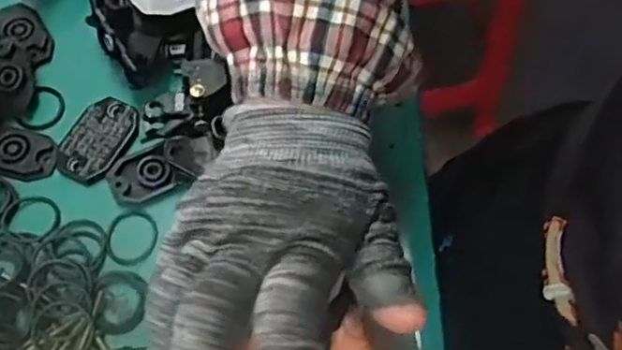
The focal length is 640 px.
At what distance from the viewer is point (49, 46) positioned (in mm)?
420

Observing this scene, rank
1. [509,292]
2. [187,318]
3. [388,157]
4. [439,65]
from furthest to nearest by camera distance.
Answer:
1. [439,65]
2. [509,292]
3. [388,157]
4. [187,318]

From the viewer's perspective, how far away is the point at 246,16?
27.1cm

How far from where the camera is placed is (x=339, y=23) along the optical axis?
0.263 m

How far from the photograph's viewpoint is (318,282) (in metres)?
0.225

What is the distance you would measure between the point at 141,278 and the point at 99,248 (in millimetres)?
30

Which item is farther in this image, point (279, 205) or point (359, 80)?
point (359, 80)

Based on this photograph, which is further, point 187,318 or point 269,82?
point 269,82

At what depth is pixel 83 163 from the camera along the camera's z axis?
37.9 centimetres

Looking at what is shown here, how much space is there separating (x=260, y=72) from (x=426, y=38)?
83.2 centimetres

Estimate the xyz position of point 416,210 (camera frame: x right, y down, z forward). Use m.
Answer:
(0.064, 0.021, 0.390)

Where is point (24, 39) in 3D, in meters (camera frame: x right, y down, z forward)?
(-0.184, -0.087, 0.413)

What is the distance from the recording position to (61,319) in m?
0.338

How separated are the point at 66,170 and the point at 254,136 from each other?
0.161 metres

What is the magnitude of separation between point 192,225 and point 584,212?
0.671ft

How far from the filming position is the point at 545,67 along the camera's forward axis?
1.111m

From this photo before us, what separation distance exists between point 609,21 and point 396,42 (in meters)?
0.879

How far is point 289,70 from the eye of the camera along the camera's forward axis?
26.6cm

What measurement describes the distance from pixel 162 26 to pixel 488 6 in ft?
2.400

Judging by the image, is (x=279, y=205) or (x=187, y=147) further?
(x=187, y=147)

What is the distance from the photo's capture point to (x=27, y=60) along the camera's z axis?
404mm

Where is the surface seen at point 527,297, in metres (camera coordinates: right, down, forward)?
(0.192, 0.108, 0.569)

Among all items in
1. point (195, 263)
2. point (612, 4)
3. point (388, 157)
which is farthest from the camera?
point (612, 4)
